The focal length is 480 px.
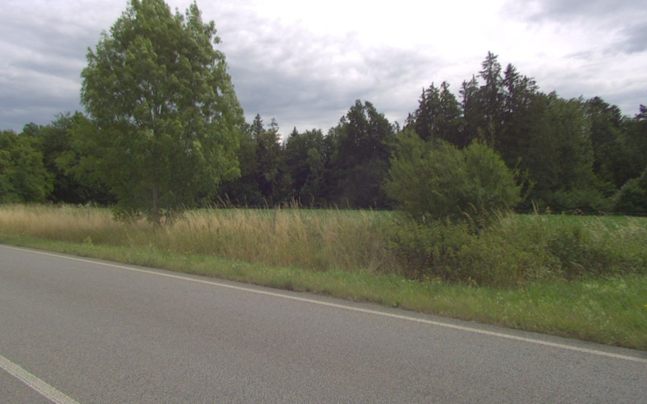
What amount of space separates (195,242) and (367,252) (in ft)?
16.9

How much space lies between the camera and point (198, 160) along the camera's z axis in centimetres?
1654

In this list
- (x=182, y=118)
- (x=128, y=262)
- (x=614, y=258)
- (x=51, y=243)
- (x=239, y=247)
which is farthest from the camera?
(x=182, y=118)

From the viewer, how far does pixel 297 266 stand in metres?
10.8

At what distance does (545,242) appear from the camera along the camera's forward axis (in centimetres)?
1012

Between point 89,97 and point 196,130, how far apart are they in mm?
4126

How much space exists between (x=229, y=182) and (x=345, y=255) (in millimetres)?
10408

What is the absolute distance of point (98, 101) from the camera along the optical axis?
57.9 feet

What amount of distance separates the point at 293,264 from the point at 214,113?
39.6 ft

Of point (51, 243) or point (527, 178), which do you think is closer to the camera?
point (527, 178)

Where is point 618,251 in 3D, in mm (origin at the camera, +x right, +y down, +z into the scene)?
(5511, 892, 9565)

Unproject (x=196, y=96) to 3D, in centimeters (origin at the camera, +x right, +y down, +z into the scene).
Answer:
(-484, -390, 1797)

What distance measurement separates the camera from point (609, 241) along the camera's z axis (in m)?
9.71

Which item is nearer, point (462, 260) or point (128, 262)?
point (462, 260)

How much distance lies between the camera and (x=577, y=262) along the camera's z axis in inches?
386

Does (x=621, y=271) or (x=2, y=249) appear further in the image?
(x=2, y=249)

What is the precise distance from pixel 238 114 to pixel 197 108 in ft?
5.81

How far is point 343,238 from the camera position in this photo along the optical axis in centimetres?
1212

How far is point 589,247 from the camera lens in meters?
9.99

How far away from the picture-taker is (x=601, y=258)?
9827 millimetres

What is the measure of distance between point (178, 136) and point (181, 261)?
7108 mm

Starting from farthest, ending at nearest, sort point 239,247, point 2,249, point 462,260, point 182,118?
point 182,118 → point 2,249 → point 239,247 → point 462,260

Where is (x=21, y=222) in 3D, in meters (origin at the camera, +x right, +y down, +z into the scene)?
(-13.93, 0.93, 21.29)
